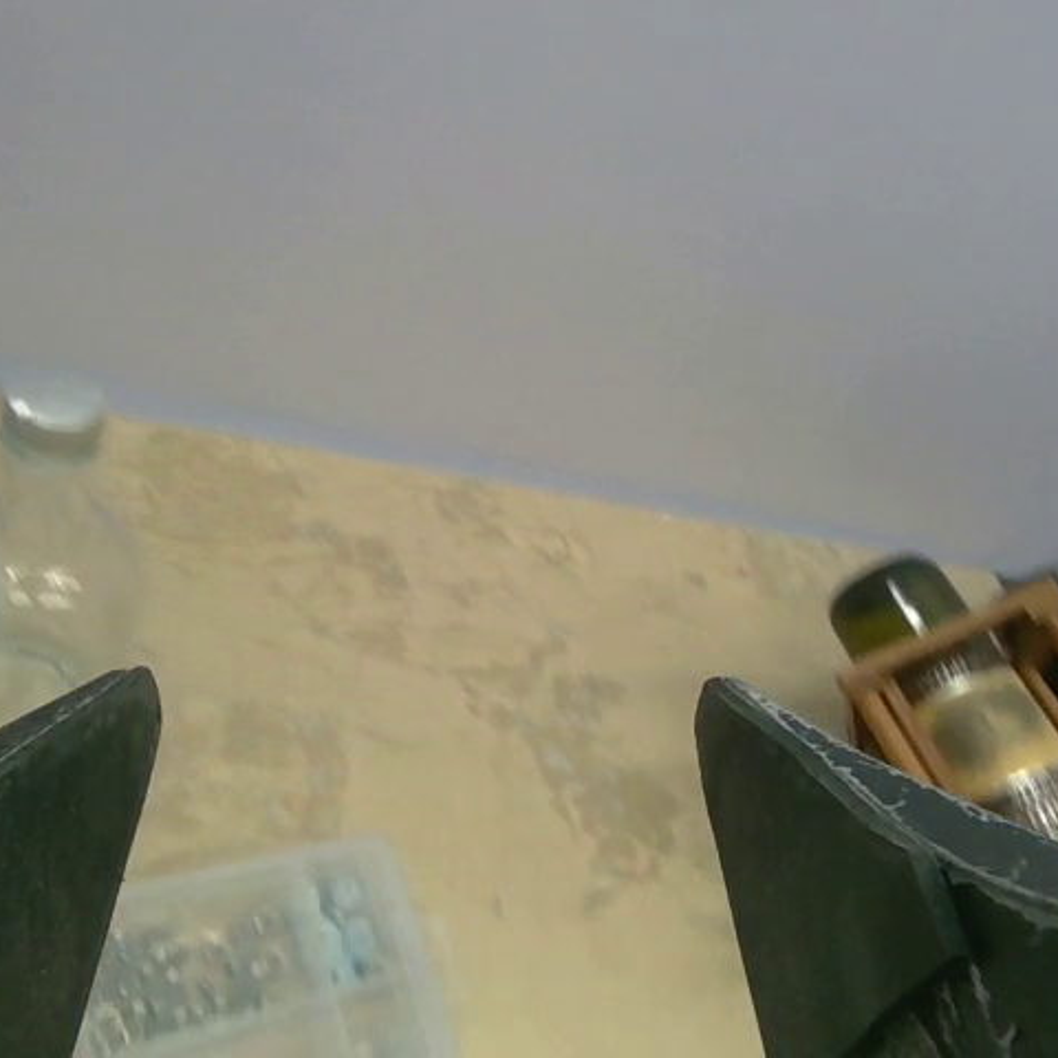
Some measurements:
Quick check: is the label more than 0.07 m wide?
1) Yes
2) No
2)
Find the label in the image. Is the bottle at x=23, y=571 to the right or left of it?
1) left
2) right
1)
